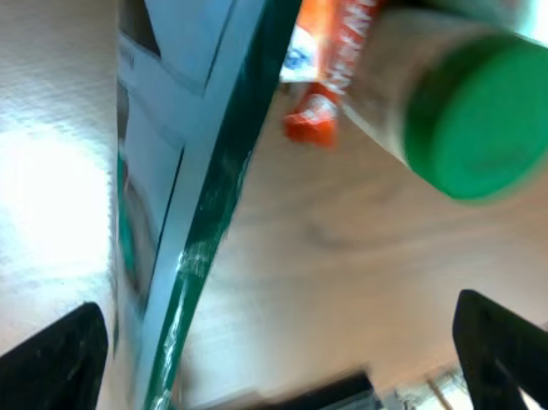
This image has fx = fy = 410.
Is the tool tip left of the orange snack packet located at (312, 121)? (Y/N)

Y

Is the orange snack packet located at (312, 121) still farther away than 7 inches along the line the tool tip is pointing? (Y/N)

N

